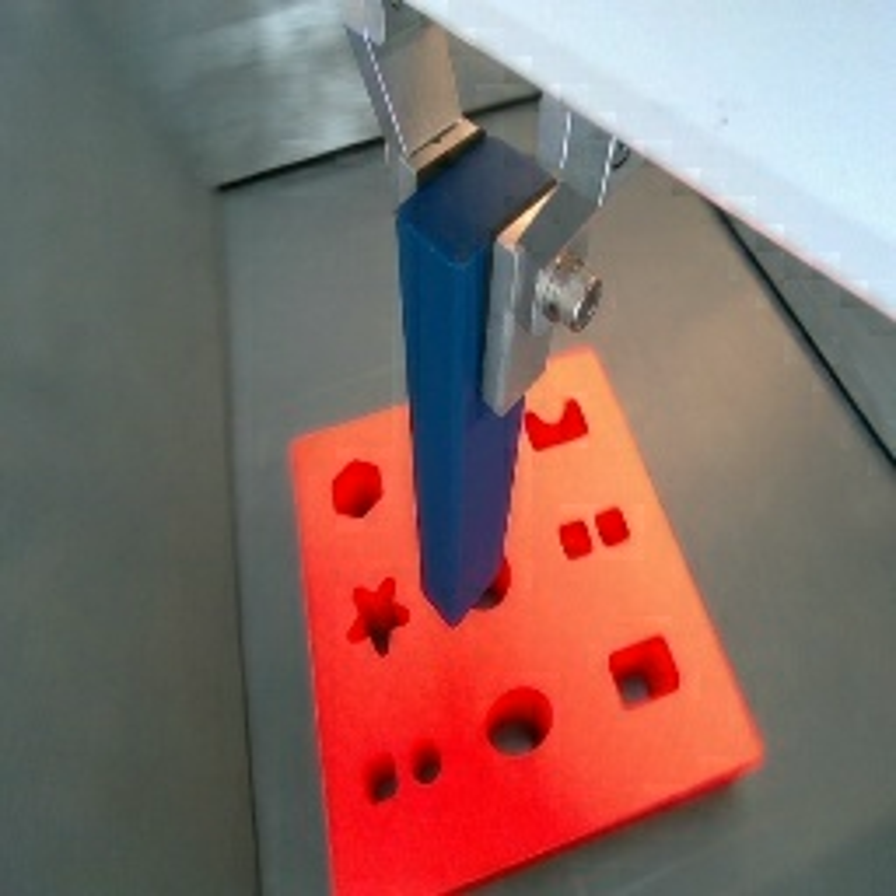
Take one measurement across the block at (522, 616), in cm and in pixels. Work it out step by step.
Real span ≈ 22.8 cm
Edges: (317, 685), (685, 562)
Apparent span = √((685 − 317)² + (685 − 562)²) = 388 px
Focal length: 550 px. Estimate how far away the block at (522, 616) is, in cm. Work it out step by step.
Distance from the camera = focal length × real span / apparent span = 550 × 22.8 / 388 = 32.3 cm
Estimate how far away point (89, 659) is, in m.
0.300
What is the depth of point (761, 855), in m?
0.309
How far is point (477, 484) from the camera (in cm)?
17.4
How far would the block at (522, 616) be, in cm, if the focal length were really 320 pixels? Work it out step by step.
Distance from the camera = focal length × real span / apparent span = 320 × 22.8 / 388 = 18.8 cm
